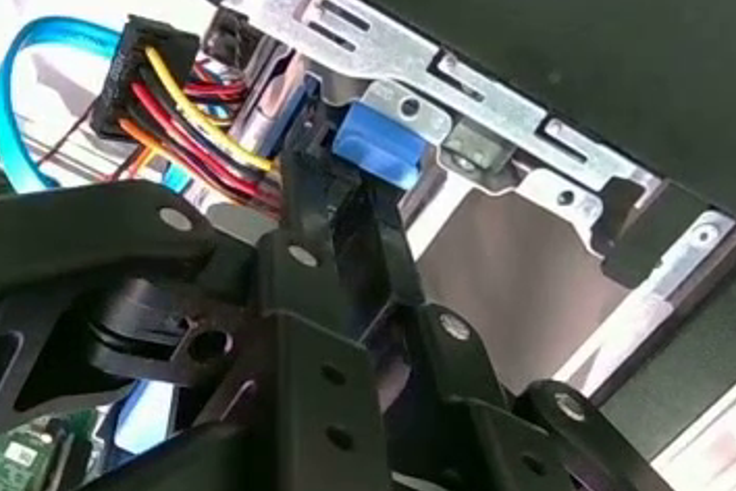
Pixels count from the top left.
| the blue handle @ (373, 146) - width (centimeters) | 1.1 |
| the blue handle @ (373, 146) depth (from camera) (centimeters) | 15.0 |
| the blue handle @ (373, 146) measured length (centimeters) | 1.7 |
